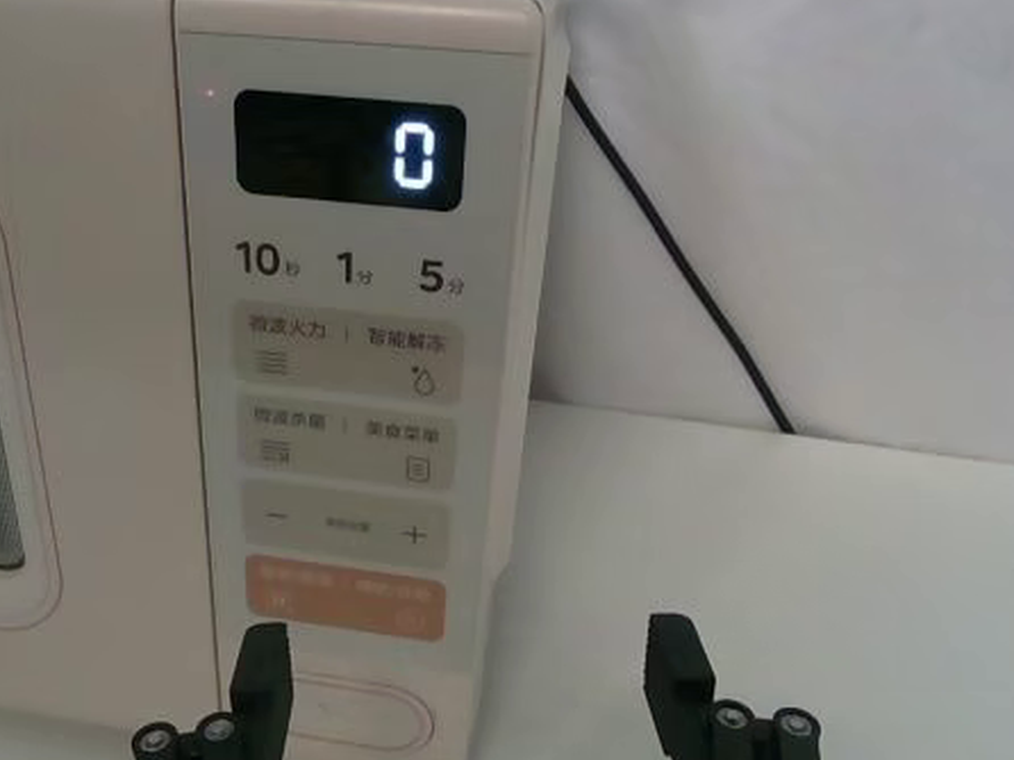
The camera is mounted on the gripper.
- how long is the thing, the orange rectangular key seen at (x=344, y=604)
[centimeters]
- Approximately 6.1 cm.
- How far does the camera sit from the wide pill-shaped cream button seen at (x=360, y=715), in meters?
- About 0.289 m from the camera.
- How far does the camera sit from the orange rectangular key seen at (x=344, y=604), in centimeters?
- Looks like 26.8 cm.
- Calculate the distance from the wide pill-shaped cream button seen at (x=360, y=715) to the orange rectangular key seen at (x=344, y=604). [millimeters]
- About 47 mm apart.
